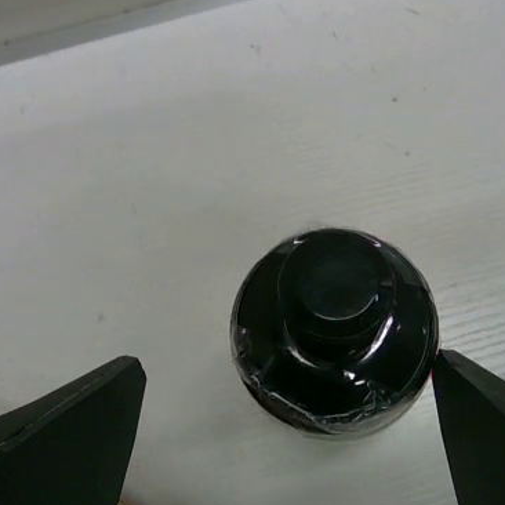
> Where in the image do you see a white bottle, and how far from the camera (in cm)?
not in frame
